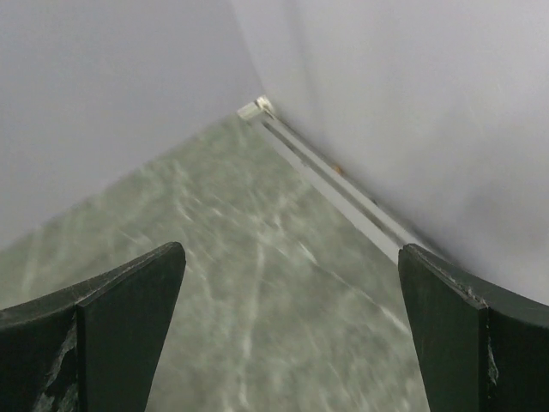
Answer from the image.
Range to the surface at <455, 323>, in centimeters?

9.0 centimeters

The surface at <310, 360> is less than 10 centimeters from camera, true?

no

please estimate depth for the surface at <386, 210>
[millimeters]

425 millimeters

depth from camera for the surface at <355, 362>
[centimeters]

30.4 centimeters

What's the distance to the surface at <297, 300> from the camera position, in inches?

14.0 inches

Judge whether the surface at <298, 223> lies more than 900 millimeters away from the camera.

no

